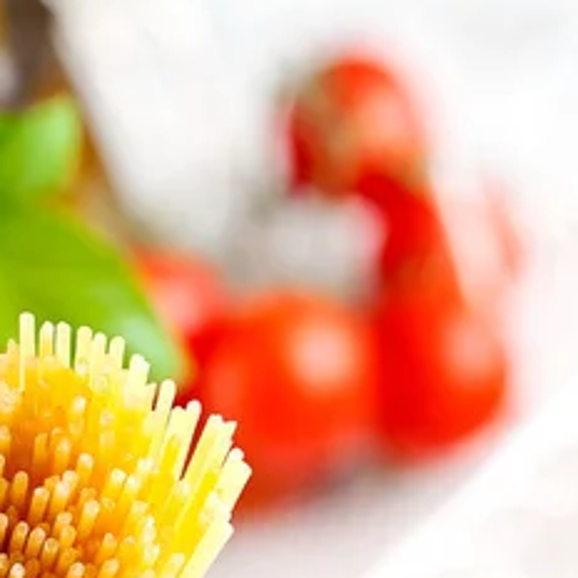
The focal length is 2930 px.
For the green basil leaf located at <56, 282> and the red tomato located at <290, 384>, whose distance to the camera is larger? red tomato
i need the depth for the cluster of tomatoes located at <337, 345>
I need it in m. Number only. 0.890
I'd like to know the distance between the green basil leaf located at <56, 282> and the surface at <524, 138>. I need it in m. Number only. 0.417
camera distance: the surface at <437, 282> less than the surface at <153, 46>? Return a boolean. true
